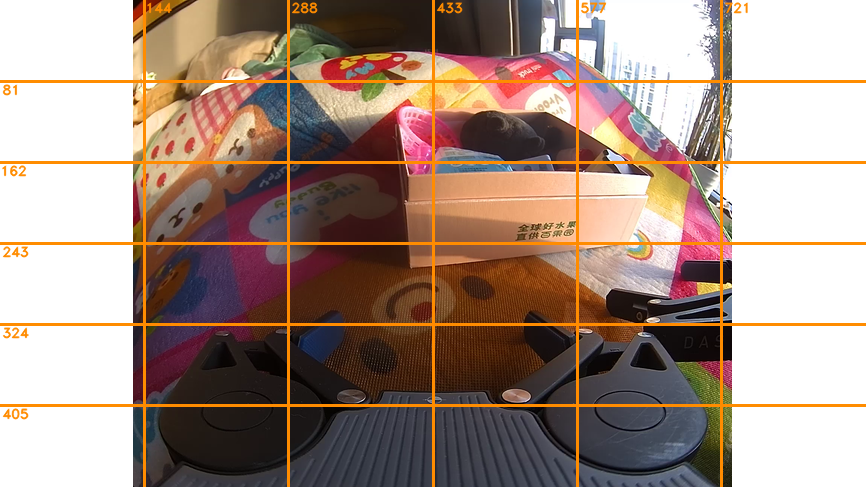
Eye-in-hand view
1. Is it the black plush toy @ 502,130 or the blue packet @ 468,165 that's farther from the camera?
The black plush toy, by depth.
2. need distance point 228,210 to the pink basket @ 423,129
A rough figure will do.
roughly 26 centimeters
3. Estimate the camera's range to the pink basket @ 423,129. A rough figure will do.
It's roughly 30 centimeters from the lens.
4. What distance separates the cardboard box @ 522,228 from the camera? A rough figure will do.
Around 18 centimeters.
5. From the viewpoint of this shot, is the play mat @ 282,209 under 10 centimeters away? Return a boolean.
False
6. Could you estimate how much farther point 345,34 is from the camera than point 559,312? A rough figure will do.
53 centimeters behind.
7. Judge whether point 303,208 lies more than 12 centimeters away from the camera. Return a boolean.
True
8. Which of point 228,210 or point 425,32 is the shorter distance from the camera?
Point 228,210.
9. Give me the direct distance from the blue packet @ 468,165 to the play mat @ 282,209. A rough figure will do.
I get 19 centimeters.
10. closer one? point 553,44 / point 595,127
The closer one is point 595,127.
